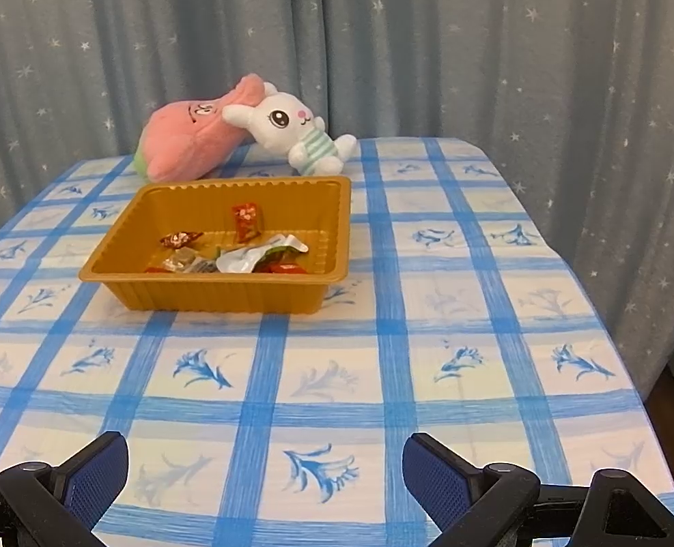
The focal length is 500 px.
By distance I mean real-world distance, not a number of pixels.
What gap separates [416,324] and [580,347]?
167 mm

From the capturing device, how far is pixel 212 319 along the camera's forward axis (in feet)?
1.674

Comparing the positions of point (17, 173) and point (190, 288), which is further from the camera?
point (17, 173)

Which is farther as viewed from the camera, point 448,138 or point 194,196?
point 448,138

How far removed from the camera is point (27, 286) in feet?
1.865

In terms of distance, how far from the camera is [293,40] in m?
0.860

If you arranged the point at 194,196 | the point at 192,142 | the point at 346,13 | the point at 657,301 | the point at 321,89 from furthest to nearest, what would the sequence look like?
the point at 657,301
the point at 321,89
the point at 346,13
the point at 192,142
the point at 194,196

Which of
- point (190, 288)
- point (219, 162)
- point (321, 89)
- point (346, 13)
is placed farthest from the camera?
point (321, 89)

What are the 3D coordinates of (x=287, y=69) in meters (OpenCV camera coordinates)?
(-0.081, -0.374, 0.879)

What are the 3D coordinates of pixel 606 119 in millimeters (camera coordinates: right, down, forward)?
(618, -356, 1007)

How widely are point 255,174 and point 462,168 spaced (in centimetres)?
34.0

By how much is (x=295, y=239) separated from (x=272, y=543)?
1.206ft

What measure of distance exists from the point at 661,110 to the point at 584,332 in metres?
0.809

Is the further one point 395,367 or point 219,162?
point 219,162

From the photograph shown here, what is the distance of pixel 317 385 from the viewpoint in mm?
430

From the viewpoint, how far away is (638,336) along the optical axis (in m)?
1.223

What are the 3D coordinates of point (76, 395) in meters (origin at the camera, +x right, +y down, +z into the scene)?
(-0.239, 0.111, 0.417)

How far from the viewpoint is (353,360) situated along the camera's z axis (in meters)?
0.457

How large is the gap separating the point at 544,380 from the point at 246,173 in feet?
1.930

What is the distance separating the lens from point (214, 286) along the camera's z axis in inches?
18.97

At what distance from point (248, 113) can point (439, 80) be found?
44.4cm

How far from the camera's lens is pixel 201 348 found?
474 mm

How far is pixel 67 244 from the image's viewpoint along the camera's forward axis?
651 mm
